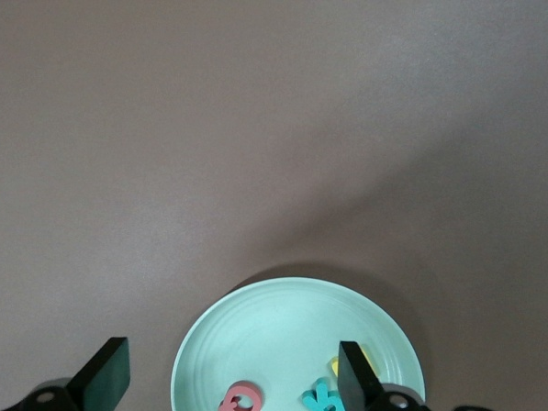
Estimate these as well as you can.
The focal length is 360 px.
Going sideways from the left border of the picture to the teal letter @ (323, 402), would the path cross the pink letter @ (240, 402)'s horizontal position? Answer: Yes
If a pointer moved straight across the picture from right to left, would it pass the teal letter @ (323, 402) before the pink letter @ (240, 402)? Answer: Yes
